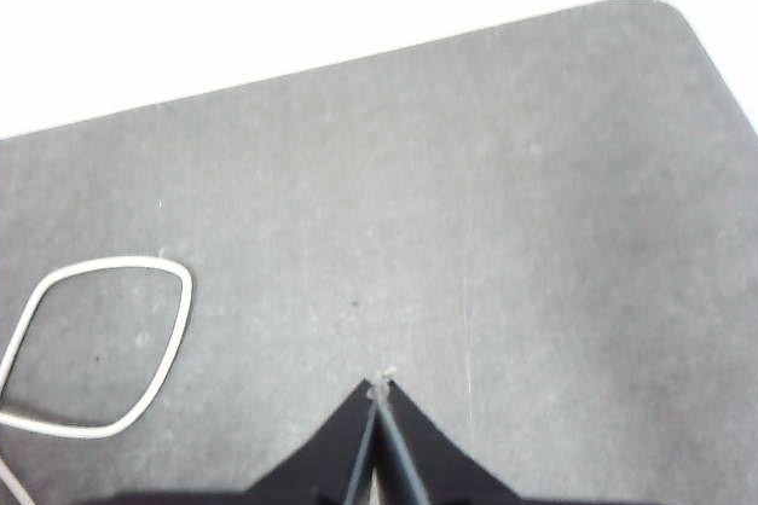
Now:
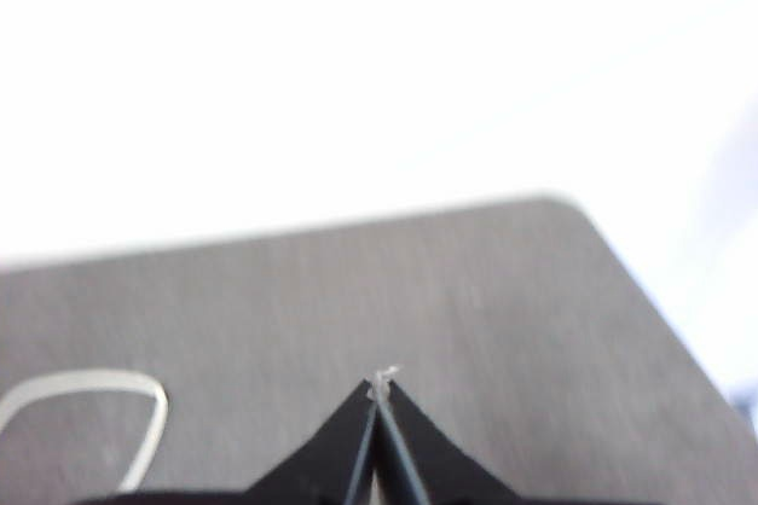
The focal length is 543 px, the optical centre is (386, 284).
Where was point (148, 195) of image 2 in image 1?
[140, 35]
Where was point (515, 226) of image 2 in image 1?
[593, 43]
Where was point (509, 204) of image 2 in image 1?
[588, 11]
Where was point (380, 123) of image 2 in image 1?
out of view
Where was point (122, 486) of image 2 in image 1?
[157, 372]
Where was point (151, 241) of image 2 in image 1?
[158, 89]
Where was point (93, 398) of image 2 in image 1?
[119, 279]
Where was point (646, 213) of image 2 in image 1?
out of view
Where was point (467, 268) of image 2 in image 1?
[527, 108]
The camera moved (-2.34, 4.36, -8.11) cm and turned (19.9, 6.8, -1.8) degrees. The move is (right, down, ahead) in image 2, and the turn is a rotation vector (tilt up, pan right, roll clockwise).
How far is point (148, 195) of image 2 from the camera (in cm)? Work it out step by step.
Same point in image 1: (140, 35)
Lens distortion: small
Corrected for the turn = (140, 35) rotated by (-19.9, -6.8, 1.8) degrees = (90, 223)
Parallax in x = 90 - 148 = -58 px
Pixels from centre = 90 - 386 = -296 px
Depth = (focal length · move right - pixels from centre · move ahead) / parallax = (543 · (-2.34) - (-296) · (-8.11)) / (-58) = (-1270.62 - 2400.56) / (-58) = -3671.18 / (-58) = 63.3 cm
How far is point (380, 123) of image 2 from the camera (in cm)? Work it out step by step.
Same point in image 1: out of view, so can't triangulate
Depth by eye ≈ 63.0 cm
